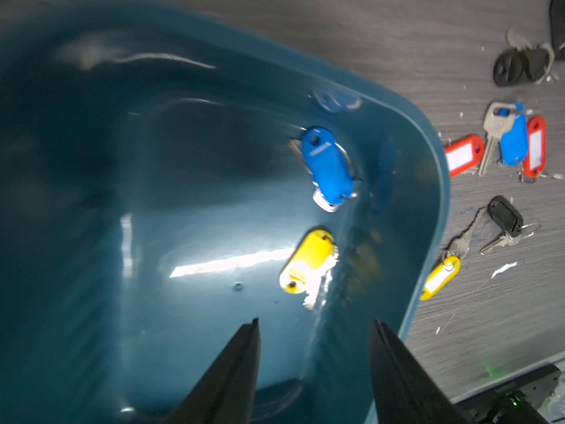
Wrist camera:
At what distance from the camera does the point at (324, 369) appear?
18.0 cm

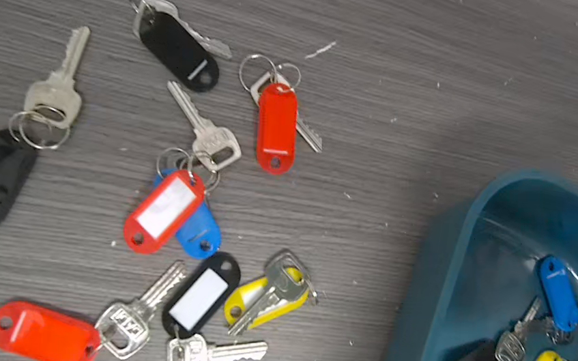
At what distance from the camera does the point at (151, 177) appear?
25.6 cm

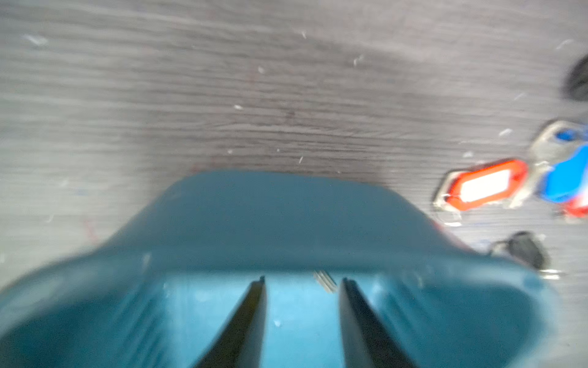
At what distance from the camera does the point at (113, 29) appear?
7.1 cm

